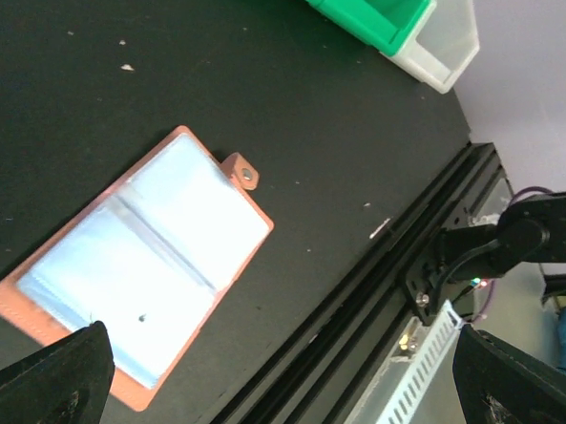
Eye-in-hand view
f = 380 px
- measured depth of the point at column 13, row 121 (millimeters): 203
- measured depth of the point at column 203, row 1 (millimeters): 304
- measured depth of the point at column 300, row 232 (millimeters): 323
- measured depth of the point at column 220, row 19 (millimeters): 312
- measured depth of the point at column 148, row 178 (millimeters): 235
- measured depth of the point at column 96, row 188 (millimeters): 224
